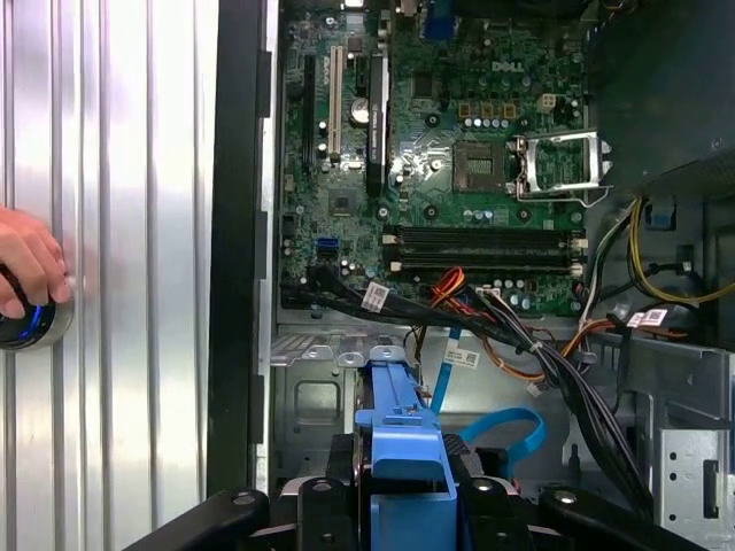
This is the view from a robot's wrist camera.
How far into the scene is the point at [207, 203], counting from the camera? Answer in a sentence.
Measured from the camera, the point at [207, 203] is 0.380 m away.
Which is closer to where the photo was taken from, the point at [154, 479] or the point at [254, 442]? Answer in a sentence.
Between the point at [254, 442] and the point at [154, 479], the nearer to the camera turns out to be the point at [254, 442].
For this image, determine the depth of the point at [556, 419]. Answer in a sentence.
The distance between the camera and the point at [556, 419] comes out to 0.379 m.
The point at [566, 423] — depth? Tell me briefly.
The camera depth at the point at [566, 423] is 0.379 m.
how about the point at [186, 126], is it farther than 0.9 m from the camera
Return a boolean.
False
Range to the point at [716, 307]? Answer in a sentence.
From the lens, the point at [716, 307] is about 0.361 m away.
